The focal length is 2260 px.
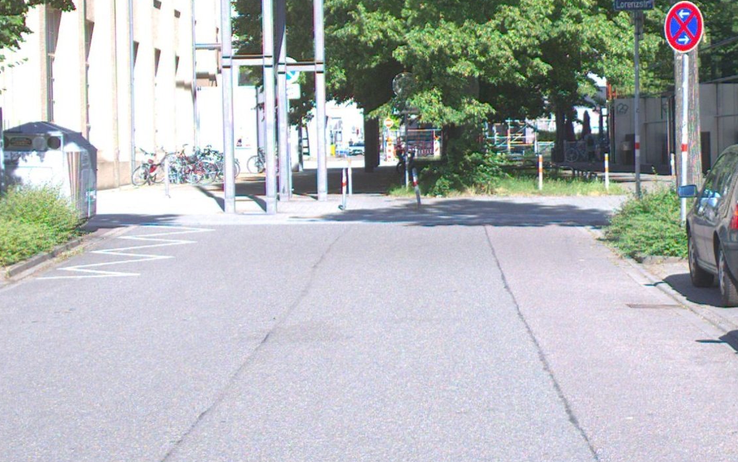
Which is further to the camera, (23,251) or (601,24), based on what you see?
(601,24)

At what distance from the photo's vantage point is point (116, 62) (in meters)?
64.7

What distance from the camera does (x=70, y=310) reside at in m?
21.4

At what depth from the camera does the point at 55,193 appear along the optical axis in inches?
1201

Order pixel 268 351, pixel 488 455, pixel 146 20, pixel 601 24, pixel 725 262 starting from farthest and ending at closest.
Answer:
pixel 146 20 → pixel 601 24 → pixel 725 262 → pixel 268 351 → pixel 488 455

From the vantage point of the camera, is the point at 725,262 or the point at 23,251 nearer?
the point at 725,262

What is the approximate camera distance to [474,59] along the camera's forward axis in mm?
49265

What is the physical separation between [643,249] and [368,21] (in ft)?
90.9

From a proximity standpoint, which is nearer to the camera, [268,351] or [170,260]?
[268,351]

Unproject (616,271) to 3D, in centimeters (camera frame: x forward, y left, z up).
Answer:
(2521, -276, -46)

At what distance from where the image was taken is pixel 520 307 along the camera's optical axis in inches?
807

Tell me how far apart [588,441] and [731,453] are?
2.47 ft

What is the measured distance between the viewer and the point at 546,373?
14872mm

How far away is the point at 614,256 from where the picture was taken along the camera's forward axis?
27.4 metres

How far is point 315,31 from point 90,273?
89.3ft

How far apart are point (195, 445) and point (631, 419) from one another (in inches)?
96.5

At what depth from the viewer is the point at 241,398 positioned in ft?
44.6

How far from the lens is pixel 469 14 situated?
161 feet

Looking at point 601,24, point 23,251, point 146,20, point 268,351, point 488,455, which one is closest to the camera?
point 488,455

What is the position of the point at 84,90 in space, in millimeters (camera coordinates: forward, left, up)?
(58773, 7348, 3615)

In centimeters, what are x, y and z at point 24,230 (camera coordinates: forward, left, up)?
(2761, 418, 1)

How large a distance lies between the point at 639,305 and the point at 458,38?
93.8ft

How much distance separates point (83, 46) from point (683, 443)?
159 ft
